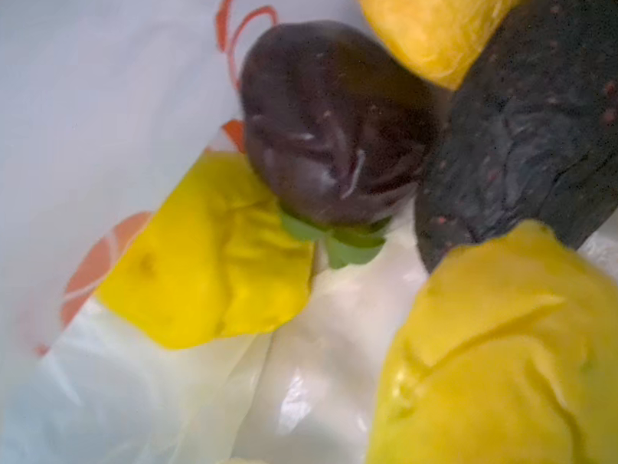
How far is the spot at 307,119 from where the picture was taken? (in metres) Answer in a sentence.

The camera is separated from the spot at 307,119 by 0.16 m.

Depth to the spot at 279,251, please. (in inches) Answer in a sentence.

Relative to the camera, the spot at 279,251 sits at a depth of 8 in.

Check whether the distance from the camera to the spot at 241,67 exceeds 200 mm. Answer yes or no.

No

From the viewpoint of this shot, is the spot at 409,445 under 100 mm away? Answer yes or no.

Yes

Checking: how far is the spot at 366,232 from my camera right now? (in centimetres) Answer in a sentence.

From the viewpoint of this photo, the spot at 366,232 is 17 cm away.

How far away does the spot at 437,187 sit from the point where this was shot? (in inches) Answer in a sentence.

The spot at 437,187 is at a depth of 5 in.

